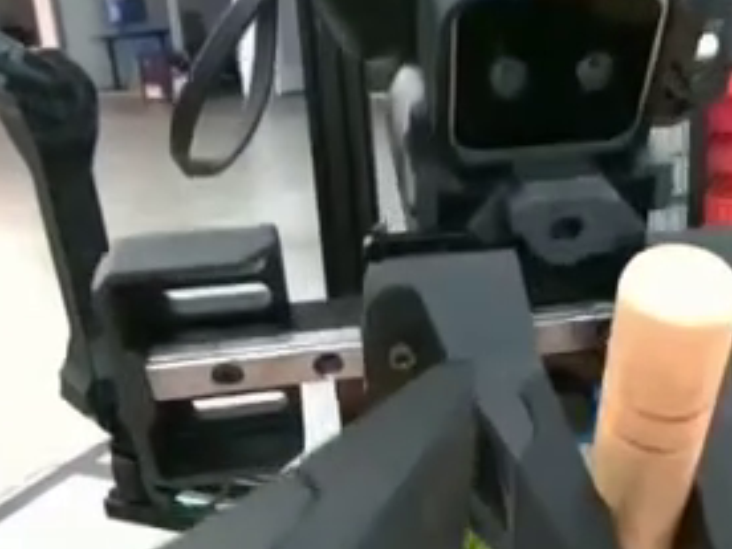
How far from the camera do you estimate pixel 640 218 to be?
190 mm

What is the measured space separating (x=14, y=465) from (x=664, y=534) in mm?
2932

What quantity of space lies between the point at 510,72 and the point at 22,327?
395.7 cm

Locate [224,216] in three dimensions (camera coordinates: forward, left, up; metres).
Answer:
(4.442, 0.669, 0.292)

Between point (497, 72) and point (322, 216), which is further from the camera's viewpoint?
point (322, 216)

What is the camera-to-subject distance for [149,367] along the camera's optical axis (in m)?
0.185

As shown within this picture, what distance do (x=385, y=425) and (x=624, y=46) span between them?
12.2 cm

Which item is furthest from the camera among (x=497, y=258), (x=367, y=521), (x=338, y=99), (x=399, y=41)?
(x=338, y=99)

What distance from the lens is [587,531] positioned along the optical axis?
0.131 meters

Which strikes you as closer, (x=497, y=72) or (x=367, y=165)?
(x=497, y=72)

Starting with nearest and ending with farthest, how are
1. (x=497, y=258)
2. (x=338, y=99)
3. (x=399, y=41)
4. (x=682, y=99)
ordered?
1. (x=497, y=258)
2. (x=682, y=99)
3. (x=399, y=41)
4. (x=338, y=99)

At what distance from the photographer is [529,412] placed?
0.148 metres

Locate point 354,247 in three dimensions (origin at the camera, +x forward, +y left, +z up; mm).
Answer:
(622, 5, 19)

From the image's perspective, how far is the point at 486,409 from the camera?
0.493ft

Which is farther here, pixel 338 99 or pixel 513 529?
pixel 338 99

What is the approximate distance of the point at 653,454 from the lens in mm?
120

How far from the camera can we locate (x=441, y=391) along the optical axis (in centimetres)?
9.5

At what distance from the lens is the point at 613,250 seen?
0.188 meters

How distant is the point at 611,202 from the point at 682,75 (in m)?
0.034

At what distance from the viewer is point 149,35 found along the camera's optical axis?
569.7 cm

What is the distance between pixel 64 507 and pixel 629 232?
262.1 centimetres

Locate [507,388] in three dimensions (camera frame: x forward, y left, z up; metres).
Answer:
(0.152, -0.026, -0.020)

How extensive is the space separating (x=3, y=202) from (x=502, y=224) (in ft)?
18.818
